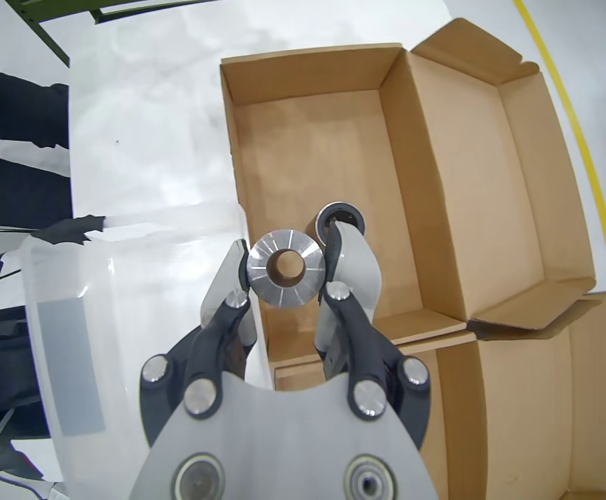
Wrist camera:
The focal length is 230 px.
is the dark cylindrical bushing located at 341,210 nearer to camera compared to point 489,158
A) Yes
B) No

A

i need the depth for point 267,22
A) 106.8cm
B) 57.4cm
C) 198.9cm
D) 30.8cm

D

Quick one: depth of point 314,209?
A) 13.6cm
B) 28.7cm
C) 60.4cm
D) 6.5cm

B

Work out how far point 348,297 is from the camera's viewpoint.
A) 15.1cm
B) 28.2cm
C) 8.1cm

C

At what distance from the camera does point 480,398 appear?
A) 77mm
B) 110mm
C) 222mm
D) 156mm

C

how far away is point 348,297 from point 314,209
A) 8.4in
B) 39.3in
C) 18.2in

A

